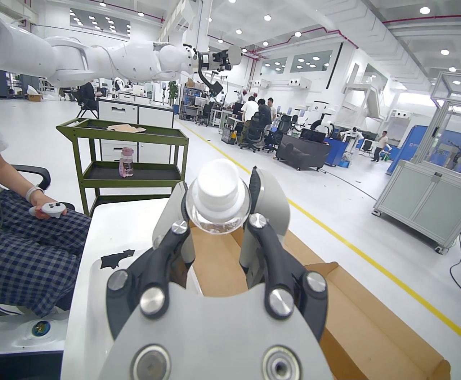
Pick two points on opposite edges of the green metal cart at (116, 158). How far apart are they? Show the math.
Actual size ≈ 66.3 cm
Edge pixels: (76, 168), (188, 142)
Size in the image = √((188 - 76)² + (168 - 142)²) = 115 px
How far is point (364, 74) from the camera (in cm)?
455.9
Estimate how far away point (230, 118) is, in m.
4.610
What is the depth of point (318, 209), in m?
2.104
